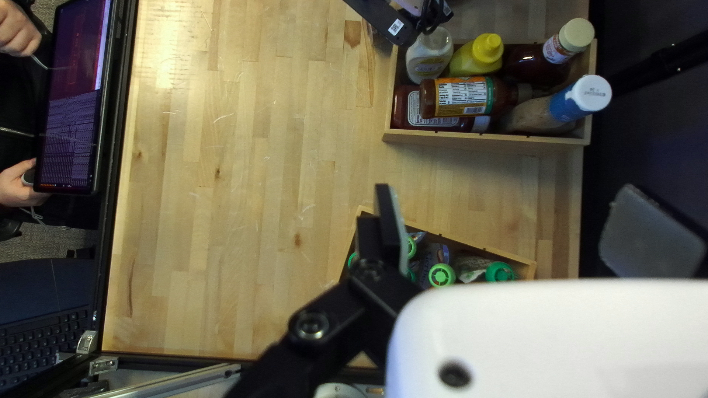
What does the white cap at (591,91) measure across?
4.3 centimetres

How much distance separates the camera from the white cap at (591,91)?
42.7 centimetres

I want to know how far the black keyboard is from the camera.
80.2 centimetres

